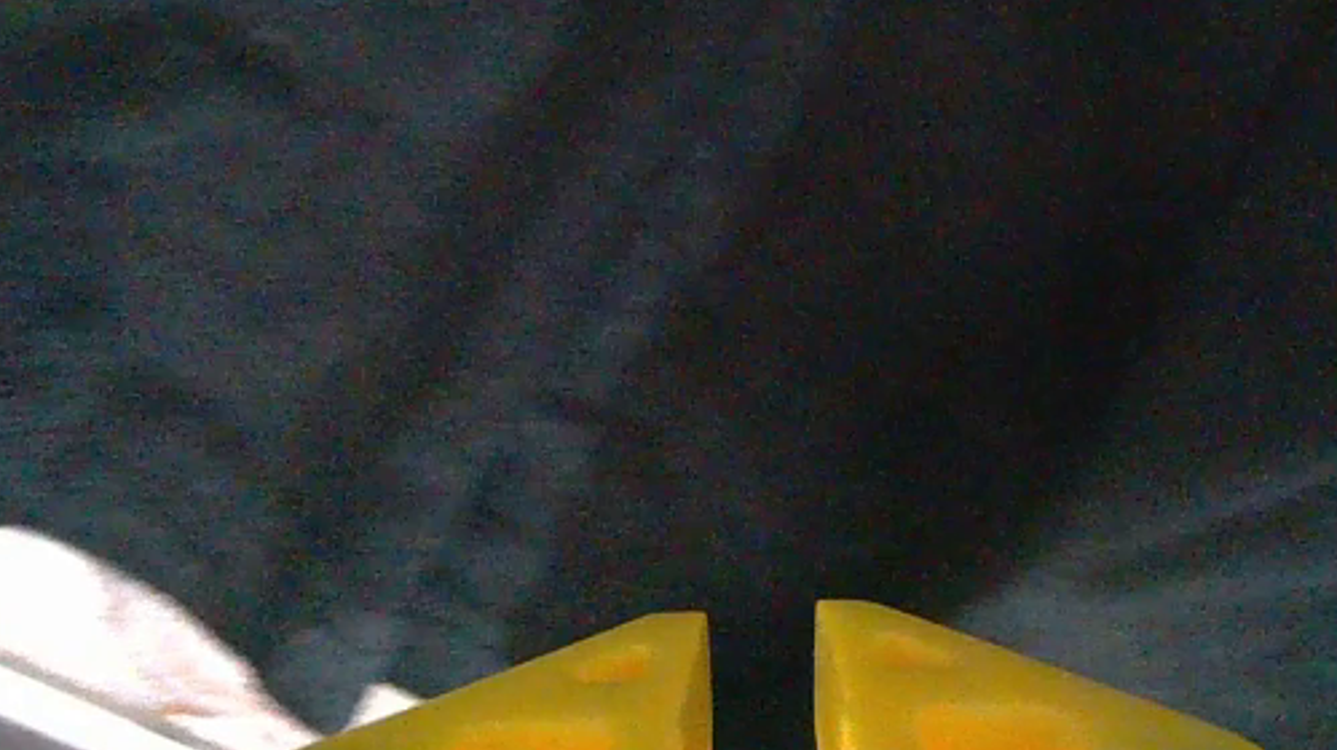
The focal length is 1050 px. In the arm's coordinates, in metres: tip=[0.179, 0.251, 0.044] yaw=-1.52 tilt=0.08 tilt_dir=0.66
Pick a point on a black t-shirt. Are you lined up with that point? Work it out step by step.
Black t-shirt: pixel (778, 154)
Going straight down, the gripper lands at: (772, 496)
Gap right in the image: about 0.002 m
Gap up in the image: about 0.040 m
Image right, in the arm's axes = (cos(yaw), sin(yaw)) = (cos(-1.52), sin(-1.52)) = (0.051, -0.999)
Image up, in the arm's axes = (-sin(yaw), cos(yaw)) = (0.999, 0.051)
Move = gap right * image right + gap up * image up = 0.002 * (0.051, -0.999) + 0.040 * (0.999, 0.051) = (0.040, 0.000) m
Goal = tip + move = (0.179, 0.251) + (0.040, 0.000) = (0.219, 0.251) m
Distance to move = sqrt(0.040^2 + 0.000^2) = 0.040 m
Lined up (within 0.02 m)? 0.040 >= 0.02, so no
